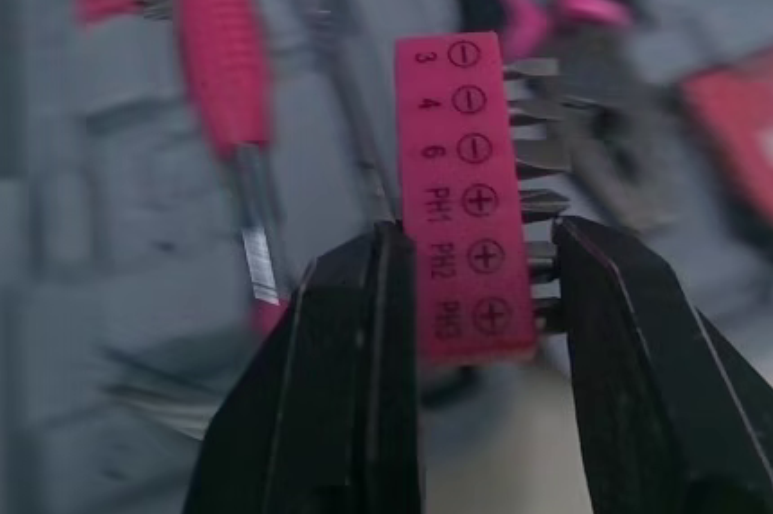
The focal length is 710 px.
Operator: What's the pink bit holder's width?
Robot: approximately 1.6 centimeters
